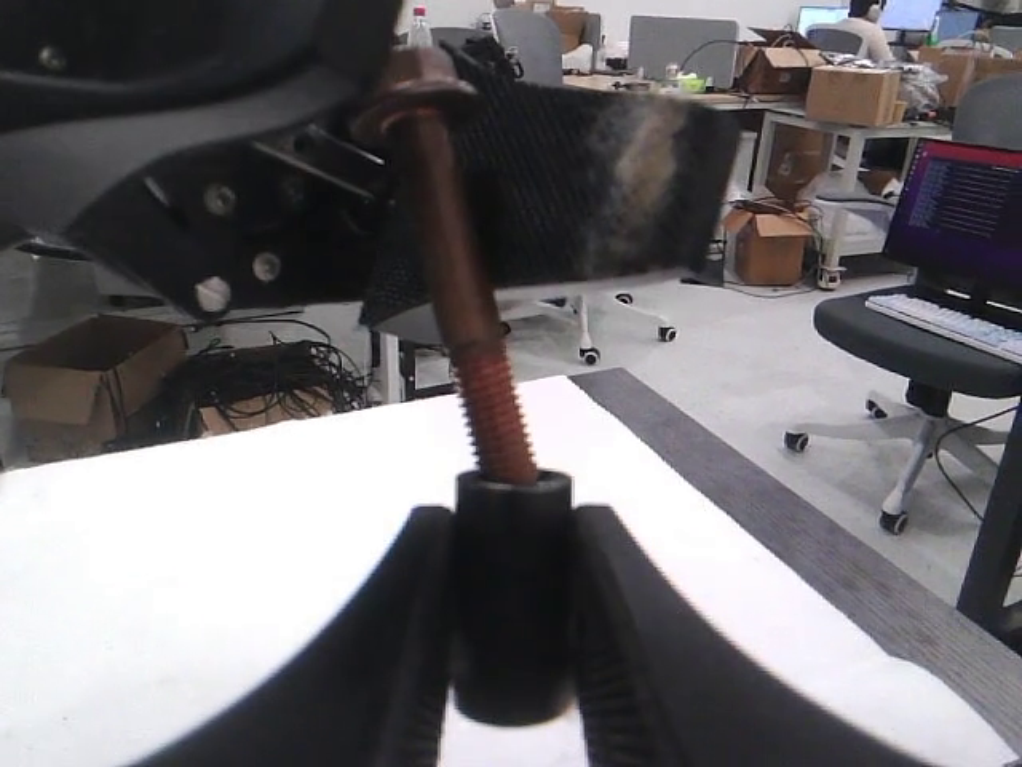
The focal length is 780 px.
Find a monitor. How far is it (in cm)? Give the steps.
Location: (955, 227)
Edge pixels: (952, 275), (970, 145)
Size in pixels = sqrt((970 - 952)^2 + (275 - 145)^2) = 131 px
Physical size ≈ 29.1 cm
Distance = focal length * physical size / size in pixels = 780 * 29.1 / 131 = 173.3 cm
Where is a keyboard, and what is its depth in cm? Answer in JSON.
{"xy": [952, 323], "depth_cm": 170.4}
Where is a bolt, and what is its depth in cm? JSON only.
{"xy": [211, 291], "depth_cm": 14.0}
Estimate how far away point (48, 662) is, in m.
0.451
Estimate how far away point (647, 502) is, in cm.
61.2
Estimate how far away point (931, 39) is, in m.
4.684
